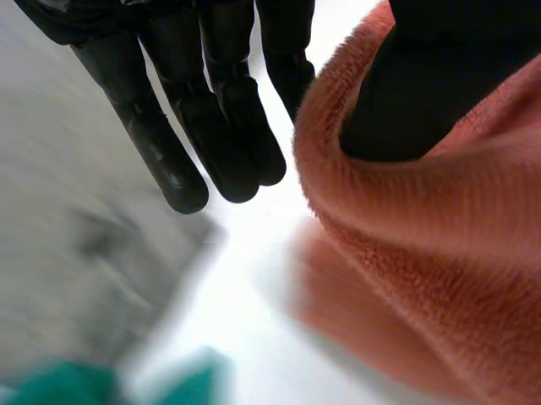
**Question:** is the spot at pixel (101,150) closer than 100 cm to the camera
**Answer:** Yes.

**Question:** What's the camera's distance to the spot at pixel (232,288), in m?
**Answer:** 0.333

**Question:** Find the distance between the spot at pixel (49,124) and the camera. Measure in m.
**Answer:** 0.516

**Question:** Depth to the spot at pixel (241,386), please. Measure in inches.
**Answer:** 10.2

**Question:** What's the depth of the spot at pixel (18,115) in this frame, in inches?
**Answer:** 19.5

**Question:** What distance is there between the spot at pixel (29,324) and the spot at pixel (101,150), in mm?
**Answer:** 312

